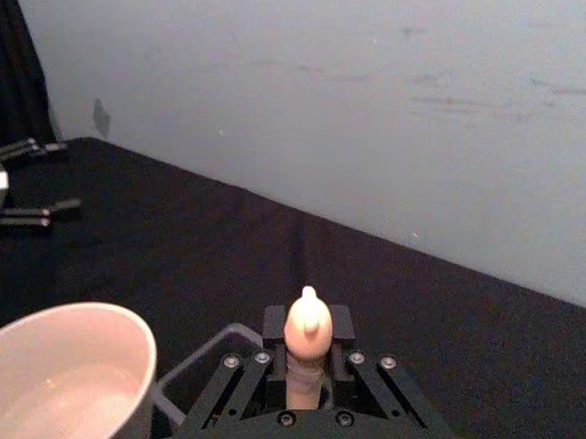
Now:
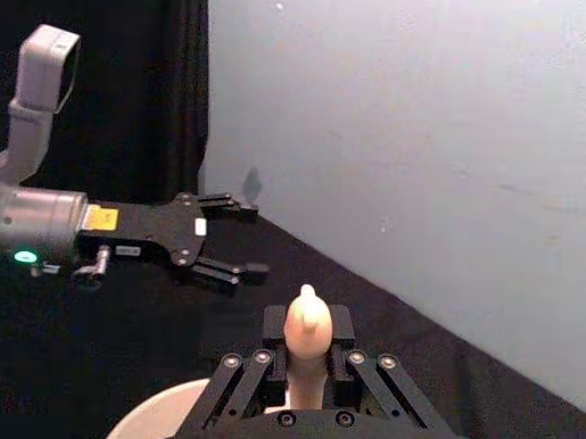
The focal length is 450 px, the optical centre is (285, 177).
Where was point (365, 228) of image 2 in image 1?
[207, 134]
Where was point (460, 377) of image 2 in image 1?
[294, 243]
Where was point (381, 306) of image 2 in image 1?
[231, 202]
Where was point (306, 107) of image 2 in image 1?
[124, 25]
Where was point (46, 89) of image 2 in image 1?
out of view
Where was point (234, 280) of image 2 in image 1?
[45, 222]
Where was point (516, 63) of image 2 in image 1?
out of view
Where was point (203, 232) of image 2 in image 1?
[4, 185]
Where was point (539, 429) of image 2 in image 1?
[354, 266]
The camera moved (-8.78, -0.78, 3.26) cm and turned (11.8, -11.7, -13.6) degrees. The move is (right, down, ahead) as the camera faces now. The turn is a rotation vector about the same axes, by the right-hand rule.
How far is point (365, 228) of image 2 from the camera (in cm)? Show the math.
Match in image 1: (207, 134)
Lens distortion: small
With the camera's turn undone = (207, 134) rotated by (-11.8, 11.7, 13.6) degrees = (300, 220)
Parallax in x = 300 - 365 = -65 px
Pixels from centre = 300 - 285 = 15 px
Depth = (focal length * move right - pixels from centre * move ahead) / parallax = (450 * (-8.78) - 15 * 3.26) / (-65) = (-3951 - 48.9) / (-65) = -3999.9 / (-65) = 61.5 cm
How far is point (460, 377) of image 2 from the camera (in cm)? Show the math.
Match in image 1: (294, 243)
Lens distortion: small
With the camera's turn undone = (294, 243) rotated by (-11.8, 11.7, 13.6) degrees = (361, 356)
Parallax in x = 361 - 460 = -99 px
Pixels from centre = 361 - 285 = 76 px
Depth = (focal length * move right - pixels from centre * move ahead) / parallax = (450 * (-8.78) - 76 * 3.26) / (-99) = (-3951 - 247.76) / (-99) = -4198.76 / (-99) = 42.4 cm
